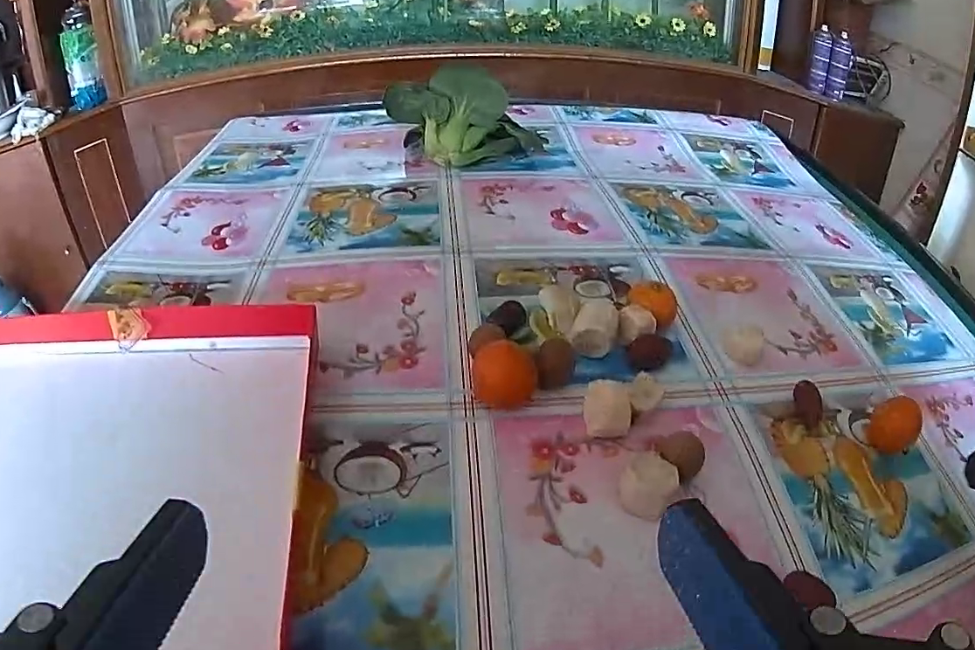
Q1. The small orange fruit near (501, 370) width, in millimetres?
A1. 31 mm

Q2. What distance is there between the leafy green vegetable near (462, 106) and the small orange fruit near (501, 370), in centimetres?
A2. 32.8 cm

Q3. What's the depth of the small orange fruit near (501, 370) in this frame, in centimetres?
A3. 25.2 cm

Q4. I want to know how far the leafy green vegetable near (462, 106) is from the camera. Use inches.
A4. 18.6 in

